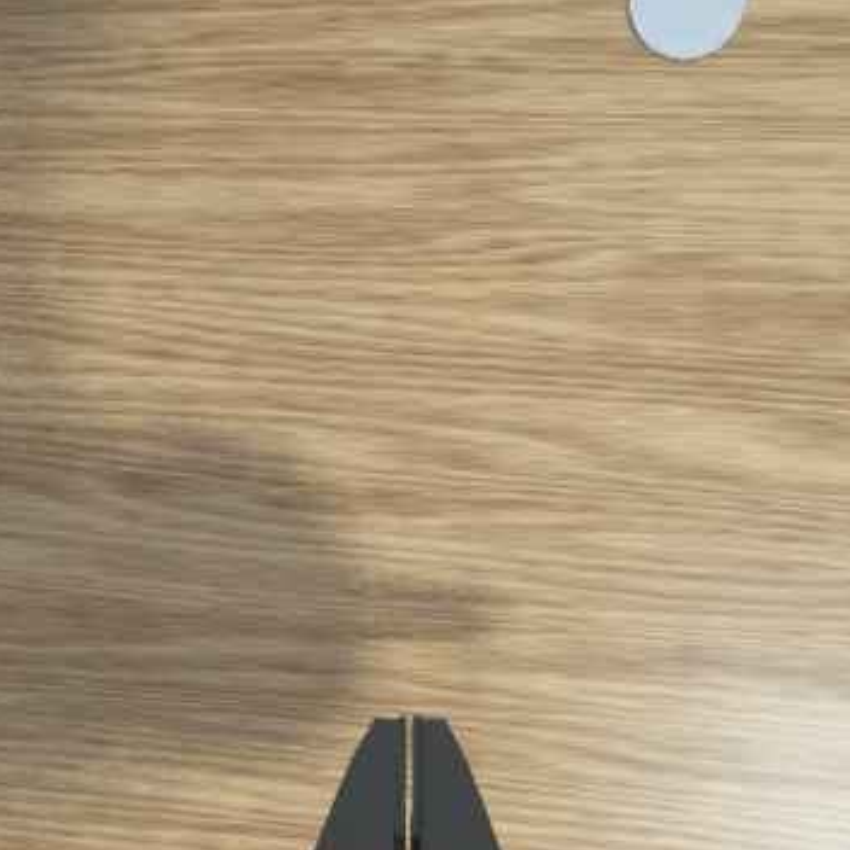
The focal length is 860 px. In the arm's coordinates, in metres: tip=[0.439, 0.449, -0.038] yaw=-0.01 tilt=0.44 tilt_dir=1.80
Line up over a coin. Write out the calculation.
Coin: at (687, 3)
Going straight down, the gripper lands at: (434, 675)
Error right in the image ≈ 0.052 m
Error up in the image ≈ 0.147 m
Image right, in the arm's axes = (cos(yaw), sin(yaw)) = (cos(-0.01), sin(-0.01)) = (1.000, -0.010)
Image up, in the arm's axes = (-sin(yaw), cos(yaw)) = (0.010, 1.000)
Move = error right · image right + error up · image up = 0.052 · (1.000, -0.010) + 0.147 · (0.010, 1.000) = (0.053, 0.146) m
Goal = tip + move = (0.439, 0.449) + (0.053, 0.146) = (0.492, 0.595) m
Length of the move = √(0.053² + 0.146²) = 0.155 m
Lined up before the move (within 0.02 m)? 0.155 ≥ 0.02, so no
